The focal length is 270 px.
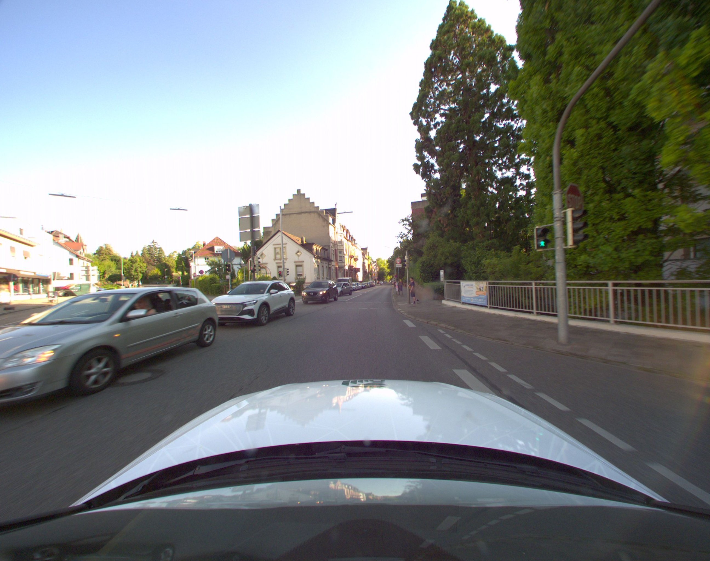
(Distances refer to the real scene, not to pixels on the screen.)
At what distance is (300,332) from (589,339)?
7500 mm

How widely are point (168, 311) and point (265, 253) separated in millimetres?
39582

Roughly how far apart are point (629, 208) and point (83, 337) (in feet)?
37.2

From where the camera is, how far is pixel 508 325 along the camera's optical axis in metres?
8.31

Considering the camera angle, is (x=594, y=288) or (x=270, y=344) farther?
(x=594, y=288)

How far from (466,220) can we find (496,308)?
62.8 feet

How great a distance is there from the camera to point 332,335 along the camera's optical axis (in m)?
7.58

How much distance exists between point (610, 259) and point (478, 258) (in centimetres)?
981

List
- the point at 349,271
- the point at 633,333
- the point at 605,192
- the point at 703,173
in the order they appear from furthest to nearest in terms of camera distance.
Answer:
the point at 349,271
the point at 605,192
the point at 633,333
the point at 703,173

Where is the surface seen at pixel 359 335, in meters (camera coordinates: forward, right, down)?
(7.60, 0.00, 1.58)

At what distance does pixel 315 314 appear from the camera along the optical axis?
1242 cm

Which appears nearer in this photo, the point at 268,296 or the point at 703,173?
the point at 703,173

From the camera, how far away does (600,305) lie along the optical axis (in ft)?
26.8

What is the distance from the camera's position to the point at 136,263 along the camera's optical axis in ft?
228

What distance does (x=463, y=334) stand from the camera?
25.2 ft

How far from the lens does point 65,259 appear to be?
44.3m

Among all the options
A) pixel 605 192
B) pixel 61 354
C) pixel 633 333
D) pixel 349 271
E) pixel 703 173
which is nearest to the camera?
pixel 61 354

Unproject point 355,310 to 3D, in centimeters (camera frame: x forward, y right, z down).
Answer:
(1393, -24, 165)

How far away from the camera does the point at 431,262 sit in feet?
73.2

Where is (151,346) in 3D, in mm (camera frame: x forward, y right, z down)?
(4713, -3708, 1185)

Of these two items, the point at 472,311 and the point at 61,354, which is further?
the point at 472,311

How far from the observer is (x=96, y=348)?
3.77 metres

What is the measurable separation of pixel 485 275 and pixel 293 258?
3295cm
